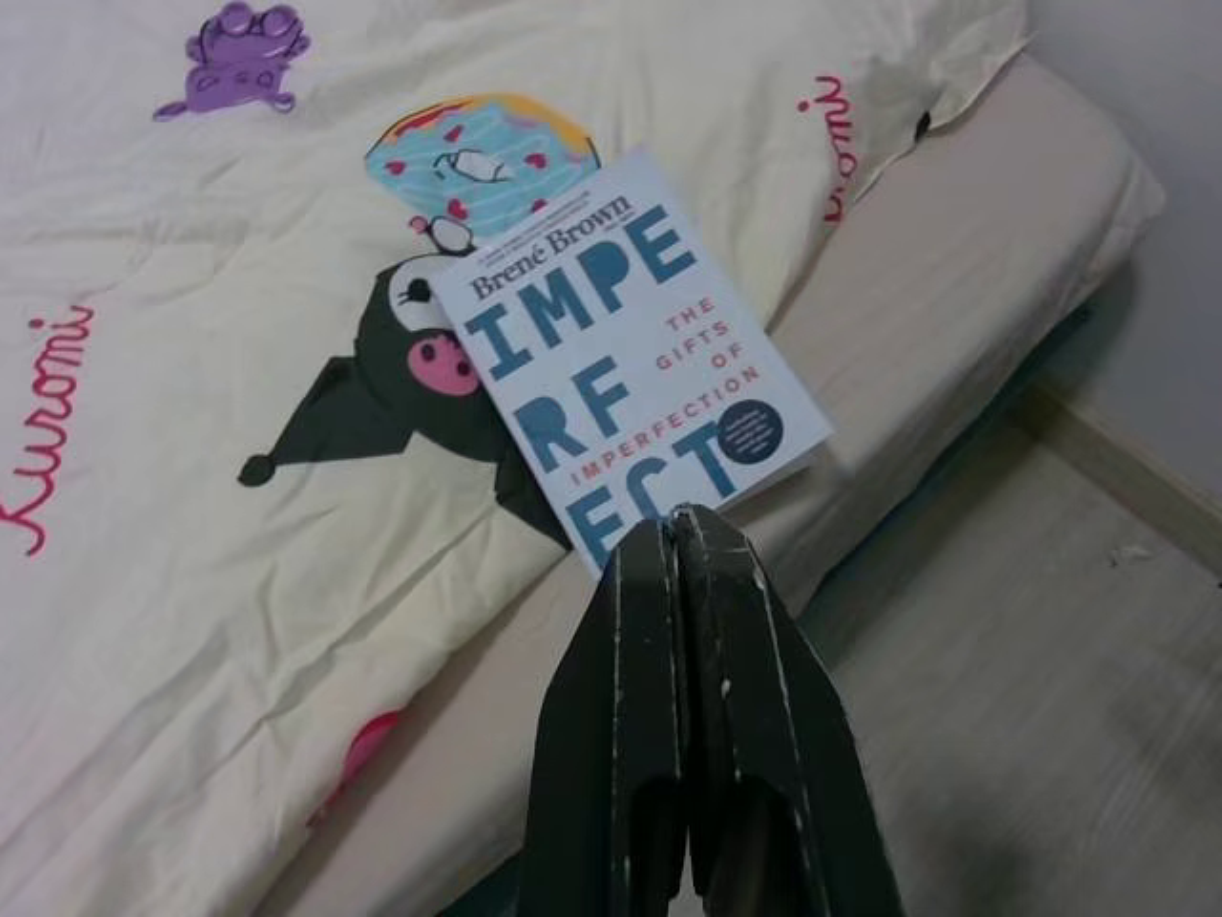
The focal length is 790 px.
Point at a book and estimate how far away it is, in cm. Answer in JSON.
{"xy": [646, 400], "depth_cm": 41.6}
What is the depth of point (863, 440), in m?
0.460
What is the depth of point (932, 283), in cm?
51.0
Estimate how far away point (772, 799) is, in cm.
6.4
